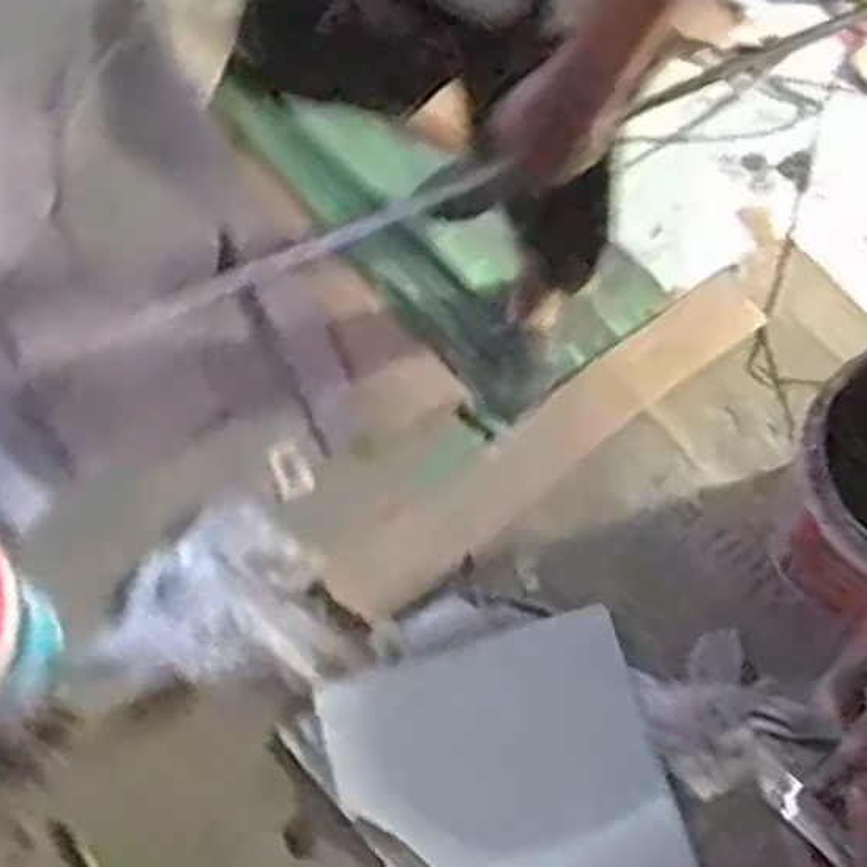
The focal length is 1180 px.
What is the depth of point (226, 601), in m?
1.618
